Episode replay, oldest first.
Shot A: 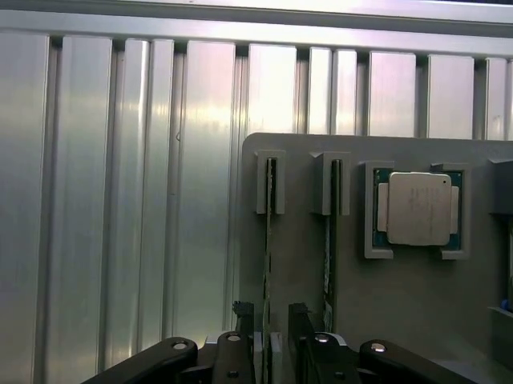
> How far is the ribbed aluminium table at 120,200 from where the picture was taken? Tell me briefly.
Around 200 mm.
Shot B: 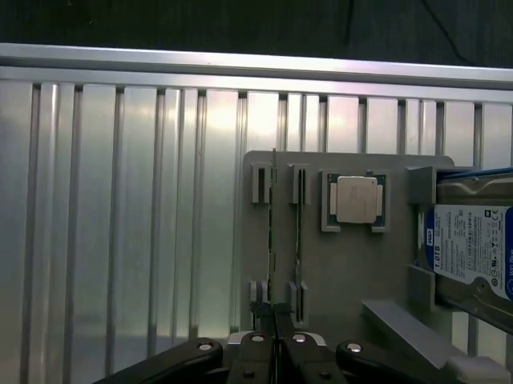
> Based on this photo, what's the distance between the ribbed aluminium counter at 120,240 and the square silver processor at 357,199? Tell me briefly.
Roughly 227 mm.
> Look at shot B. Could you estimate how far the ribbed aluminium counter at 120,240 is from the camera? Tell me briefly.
Close to 302 mm.
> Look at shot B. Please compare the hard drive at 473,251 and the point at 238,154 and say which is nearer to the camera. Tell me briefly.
The hard drive at 473,251, I think.
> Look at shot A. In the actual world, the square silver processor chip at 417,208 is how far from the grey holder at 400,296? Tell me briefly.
I'd say 57 mm.
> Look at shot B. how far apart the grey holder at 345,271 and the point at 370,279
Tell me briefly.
They're about 26 mm apart.
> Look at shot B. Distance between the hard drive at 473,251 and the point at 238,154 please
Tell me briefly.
About 209 mm.
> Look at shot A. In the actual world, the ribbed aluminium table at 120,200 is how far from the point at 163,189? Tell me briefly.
Just about 28 mm.
